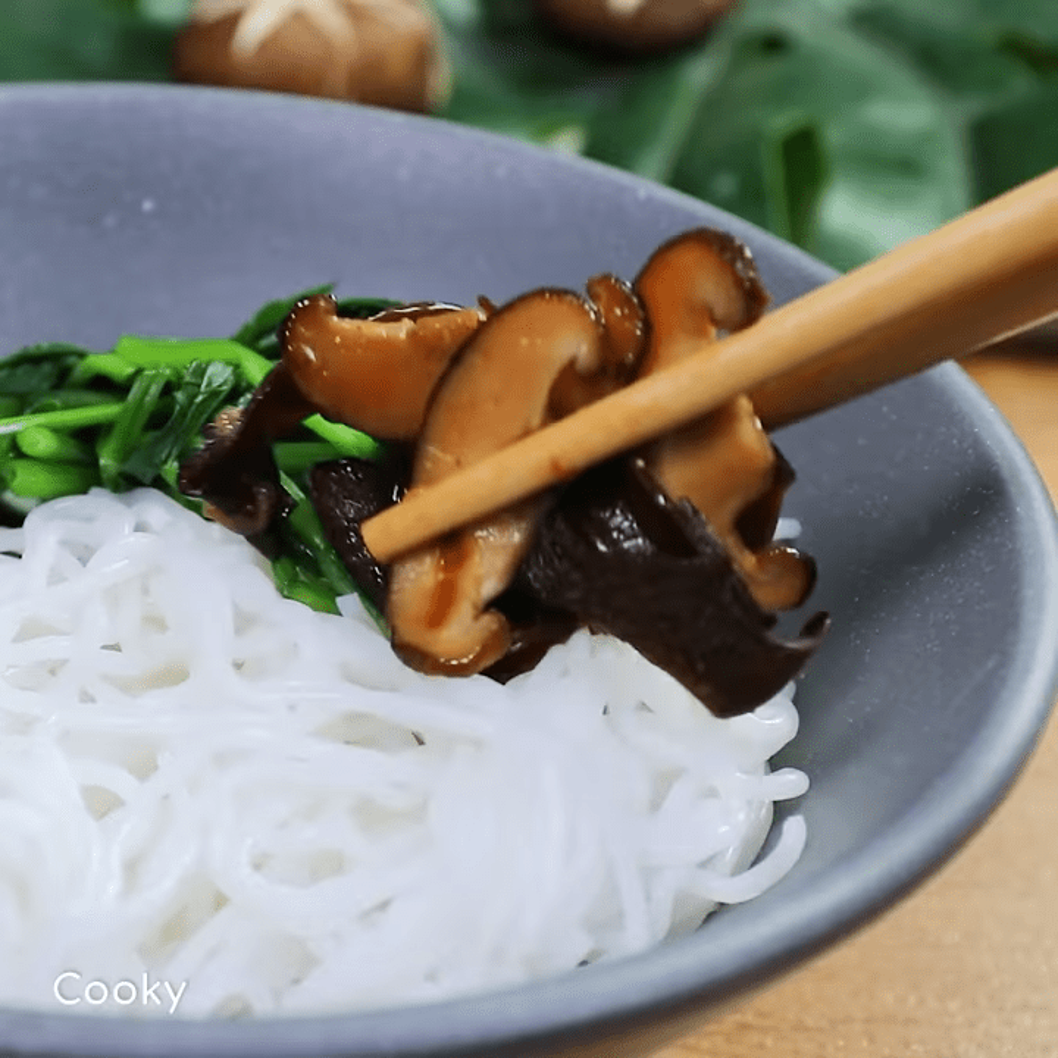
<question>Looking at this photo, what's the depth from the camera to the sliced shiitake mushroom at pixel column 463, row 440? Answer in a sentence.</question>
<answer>The sliced shiitake mushroom at pixel column 463, row 440 appears at a camera distance of 0.248 m.</answer>
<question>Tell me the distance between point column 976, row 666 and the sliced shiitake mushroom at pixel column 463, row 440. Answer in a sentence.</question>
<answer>Taking depth into account, point column 976, row 666 and the sliced shiitake mushroom at pixel column 463, row 440 are 0.067 m apart.</answer>
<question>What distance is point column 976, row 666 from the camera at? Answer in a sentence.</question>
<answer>Looking through the camera, point column 976, row 666 is about 0.243 m away.</answer>
